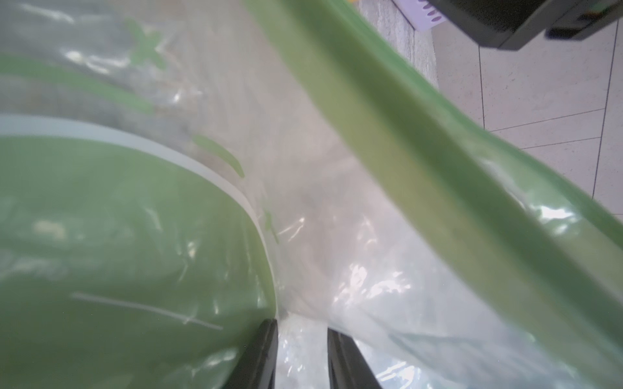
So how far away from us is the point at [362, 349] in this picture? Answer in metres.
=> Roughly 0.137 m from the viewpoint.
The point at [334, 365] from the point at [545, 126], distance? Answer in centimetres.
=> Roughly 46.6 cm in a straight line.
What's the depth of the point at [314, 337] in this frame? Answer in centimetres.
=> It's 11.2 cm away.
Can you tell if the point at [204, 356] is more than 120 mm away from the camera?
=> no
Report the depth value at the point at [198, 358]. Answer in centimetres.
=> I'd say 7.3 cm.
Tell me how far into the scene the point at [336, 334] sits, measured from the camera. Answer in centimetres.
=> Its depth is about 7.9 cm.
